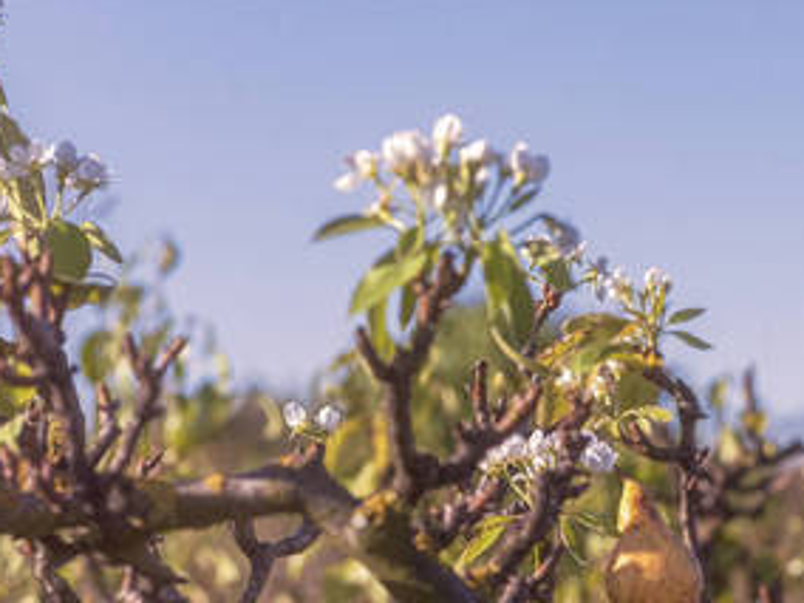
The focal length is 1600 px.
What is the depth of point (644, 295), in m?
0.93
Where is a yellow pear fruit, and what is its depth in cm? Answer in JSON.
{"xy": [649, 561], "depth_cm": 92.0}
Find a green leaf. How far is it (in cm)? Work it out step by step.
Position in the image: (508, 287)
Edges: (499, 233), (519, 341)
Size in the image = √((519 - 499)² + (341 - 233)²) = 110 px
True size ≈ 4.9 cm
Distance = focal length · true size / size in the image = 1600 · 4.9 / 110 = 71.3 cm
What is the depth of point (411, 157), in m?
0.70
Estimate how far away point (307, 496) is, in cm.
72.7
